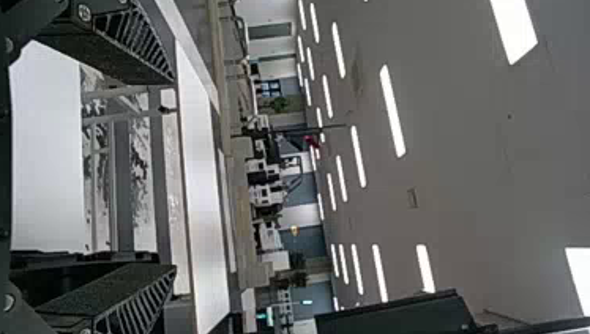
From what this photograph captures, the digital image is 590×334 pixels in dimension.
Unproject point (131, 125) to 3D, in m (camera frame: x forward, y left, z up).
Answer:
(2.627, 1.246, 0.319)

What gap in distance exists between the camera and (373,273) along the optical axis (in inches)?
259.42

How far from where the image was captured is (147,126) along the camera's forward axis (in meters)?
2.94

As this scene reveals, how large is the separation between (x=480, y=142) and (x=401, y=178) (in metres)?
1.88

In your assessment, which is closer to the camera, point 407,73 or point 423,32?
point 423,32

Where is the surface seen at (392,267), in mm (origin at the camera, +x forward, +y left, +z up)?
(5423, -1550, -1602)

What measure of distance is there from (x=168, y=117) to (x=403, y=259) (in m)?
3.65

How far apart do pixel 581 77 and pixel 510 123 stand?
0.60 meters

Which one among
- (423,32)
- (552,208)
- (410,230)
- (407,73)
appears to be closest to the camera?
(552,208)

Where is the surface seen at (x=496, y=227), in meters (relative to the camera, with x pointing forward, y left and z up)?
(2.623, -1.563, -0.473)

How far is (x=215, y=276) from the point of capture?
153.1 centimetres

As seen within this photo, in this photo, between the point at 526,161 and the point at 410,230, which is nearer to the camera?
the point at 526,161

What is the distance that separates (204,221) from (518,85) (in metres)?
2.11

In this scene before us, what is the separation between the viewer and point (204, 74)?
583.3 centimetres

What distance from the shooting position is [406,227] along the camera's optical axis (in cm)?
457.8

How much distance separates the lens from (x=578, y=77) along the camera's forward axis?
1755 millimetres

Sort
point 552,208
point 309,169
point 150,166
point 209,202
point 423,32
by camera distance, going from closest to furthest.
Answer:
1. point 209,202
2. point 552,208
3. point 150,166
4. point 423,32
5. point 309,169

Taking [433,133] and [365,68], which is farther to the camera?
[365,68]

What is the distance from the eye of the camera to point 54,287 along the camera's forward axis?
0.48 m

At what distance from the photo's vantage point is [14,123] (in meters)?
0.50

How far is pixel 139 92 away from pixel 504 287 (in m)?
2.86

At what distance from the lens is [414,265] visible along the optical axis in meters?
4.48

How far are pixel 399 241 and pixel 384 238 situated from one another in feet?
2.49
